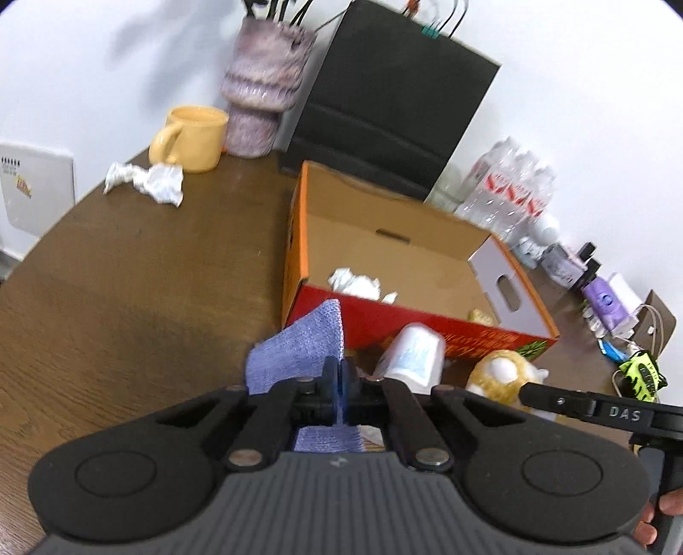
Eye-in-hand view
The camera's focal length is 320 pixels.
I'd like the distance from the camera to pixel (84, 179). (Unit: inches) 23.7
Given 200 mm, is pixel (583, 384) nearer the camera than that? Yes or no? no
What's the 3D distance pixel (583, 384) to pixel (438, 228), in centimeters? 37.6
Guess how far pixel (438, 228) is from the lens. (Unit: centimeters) 46.9
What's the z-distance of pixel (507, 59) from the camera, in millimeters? 437
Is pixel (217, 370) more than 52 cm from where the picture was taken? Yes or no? no
